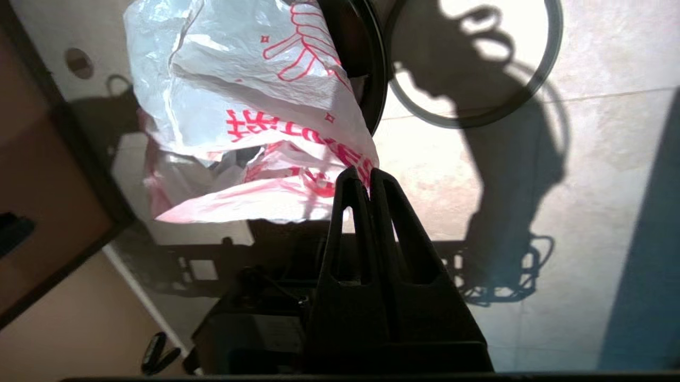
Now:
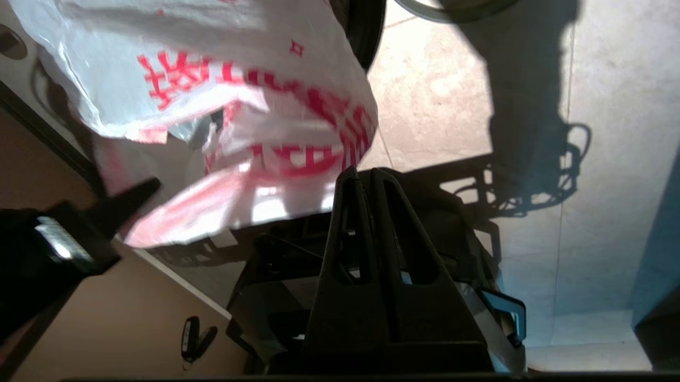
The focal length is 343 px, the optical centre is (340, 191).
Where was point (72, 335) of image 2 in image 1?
[29, 335]
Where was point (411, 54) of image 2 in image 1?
[406, 144]
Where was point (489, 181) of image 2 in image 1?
[458, 266]
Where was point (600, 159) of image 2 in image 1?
[557, 265]
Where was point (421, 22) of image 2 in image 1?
[417, 120]
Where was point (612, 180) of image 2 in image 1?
[568, 287]
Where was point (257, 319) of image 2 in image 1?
[218, 352]
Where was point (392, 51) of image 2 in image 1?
[391, 138]
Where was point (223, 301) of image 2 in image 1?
[185, 336]
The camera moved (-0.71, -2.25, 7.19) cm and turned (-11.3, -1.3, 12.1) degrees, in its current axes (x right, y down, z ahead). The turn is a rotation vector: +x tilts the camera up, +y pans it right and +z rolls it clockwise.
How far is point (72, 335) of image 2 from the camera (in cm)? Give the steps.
Same point in image 1: (29, 335)
Lens distortion: small
Corrected for the turn = (29, 335) rotated by (11.3, 1.3, -12.1) degrees = (92, 313)
Disparity in y = 313 - 335 = -22 px
Pixels from centre = 313 - 191 = 122 px
Depth = (focal length * move down - pixels from centre * move ahead) / disparity = (343 * (-2.25) - 122 * 7.19) / (-22) = (-771.75 - 877.18) / (-22) = -1648.93 / (-22) = 75.0 cm
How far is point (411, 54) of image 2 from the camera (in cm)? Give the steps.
Same point in image 1: (406, 144)
Lens distortion: small
Corrected for the turn = (406, 144) rotated by (11.3, 1.3, -12.1) degrees = (398, 58)
Disparity in x = 398 - 411 = -13 px
Pixels from centre = 398 - 340 = 58 px
Depth = (focal length * move right - pixels from centre * move ahead) / disparity = (343 * (-0.71) - 58 * 7.19) / (-13) = (-243.53 - 417.02) / (-13) = -660.55 / (-13) = 50.8 cm
